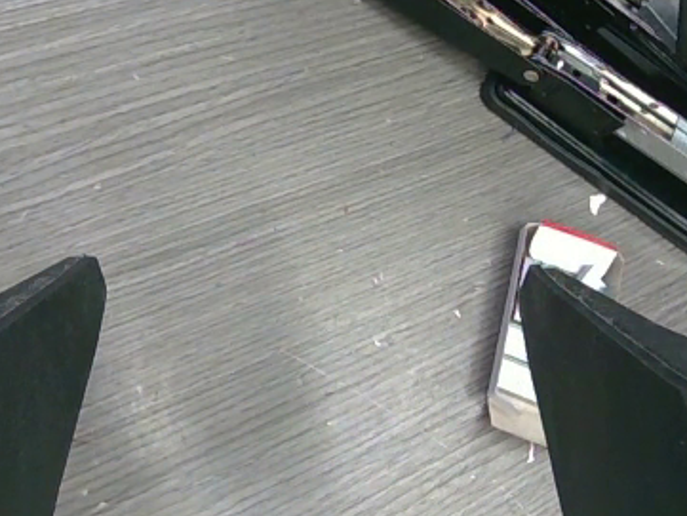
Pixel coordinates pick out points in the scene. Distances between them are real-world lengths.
The Euclidean distance from pixel (322, 419) to pixel (370, 341) measures 32 mm.
The distance of pixel (638, 427) from pixel (655, 263) is about 240 mm.
The distance from the camera to pixel (647, 332) is 107 mm.
As far as I can tell, pixel (655, 263) is 319 mm from the camera.
